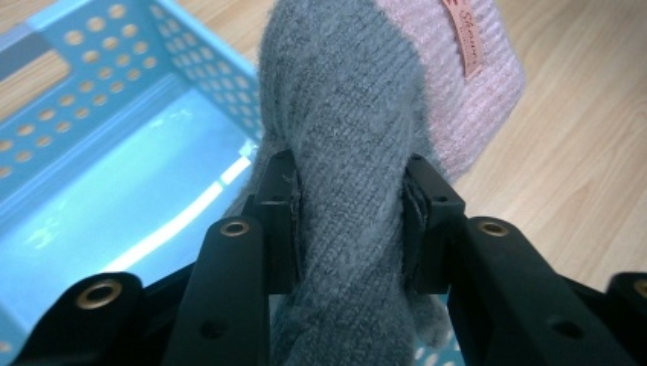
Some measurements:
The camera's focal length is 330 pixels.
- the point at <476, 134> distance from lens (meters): 0.111
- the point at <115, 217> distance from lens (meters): 0.227
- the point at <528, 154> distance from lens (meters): 0.282
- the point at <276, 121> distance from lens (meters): 0.101
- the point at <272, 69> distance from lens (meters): 0.096
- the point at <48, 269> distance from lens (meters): 0.212
